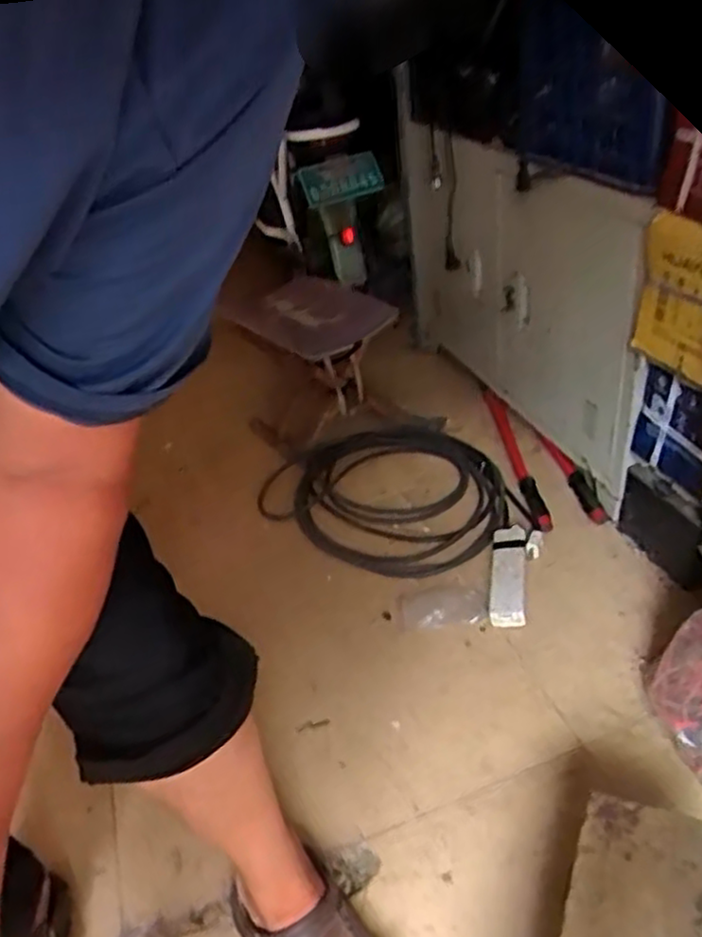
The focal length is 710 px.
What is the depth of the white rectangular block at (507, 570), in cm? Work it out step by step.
Edge pixels: (508, 528), (507, 628)
Actual size ≈ 16.3 cm
Size in the image = √((508 - 507)² + (628 - 528)²) = 100 px
Distance from the camera = focal length × actual size / size in the image = 710 × 16.3 / 100 = 115.7 cm
